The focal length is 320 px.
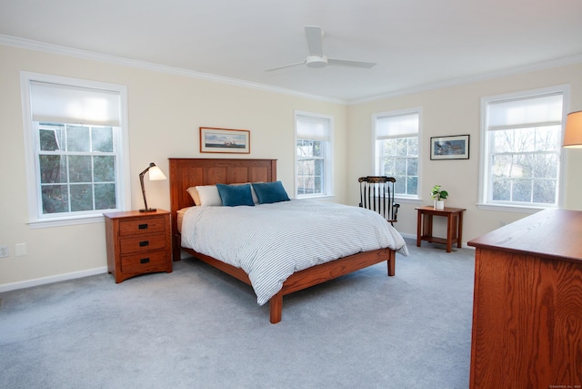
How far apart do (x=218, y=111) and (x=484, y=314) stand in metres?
4.12

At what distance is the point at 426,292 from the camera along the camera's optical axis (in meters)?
3.12

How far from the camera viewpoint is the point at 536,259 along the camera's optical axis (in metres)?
1.32

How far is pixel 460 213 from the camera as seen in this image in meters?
4.80

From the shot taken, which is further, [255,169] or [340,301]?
[255,169]

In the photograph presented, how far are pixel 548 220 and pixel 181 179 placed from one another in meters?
3.84

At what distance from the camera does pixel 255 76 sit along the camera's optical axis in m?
4.59

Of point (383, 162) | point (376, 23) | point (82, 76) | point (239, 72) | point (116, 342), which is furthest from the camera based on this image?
point (383, 162)

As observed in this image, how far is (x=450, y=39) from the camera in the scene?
328cm

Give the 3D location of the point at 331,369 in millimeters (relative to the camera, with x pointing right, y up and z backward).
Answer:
(244, -1054, -1958)

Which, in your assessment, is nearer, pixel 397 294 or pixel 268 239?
pixel 268 239

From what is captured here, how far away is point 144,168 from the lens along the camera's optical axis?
403 centimetres

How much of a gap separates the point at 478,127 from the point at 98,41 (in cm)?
485

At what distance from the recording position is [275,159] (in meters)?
5.25

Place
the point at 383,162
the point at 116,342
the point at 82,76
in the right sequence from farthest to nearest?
the point at 383,162
the point at 82,76
the point at 116,342

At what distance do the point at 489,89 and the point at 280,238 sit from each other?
3.87m

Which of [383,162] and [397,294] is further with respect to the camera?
[383,162]

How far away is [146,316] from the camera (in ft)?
8.74

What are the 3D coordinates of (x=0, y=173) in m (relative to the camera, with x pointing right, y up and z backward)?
(-2.84, 0.20, -3.17)

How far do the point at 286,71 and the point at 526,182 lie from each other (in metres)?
3.52

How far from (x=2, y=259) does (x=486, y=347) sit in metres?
4.13

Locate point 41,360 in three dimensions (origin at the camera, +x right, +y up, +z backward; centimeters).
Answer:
(-159, -105, -206)

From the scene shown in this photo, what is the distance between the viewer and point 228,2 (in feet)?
8.26
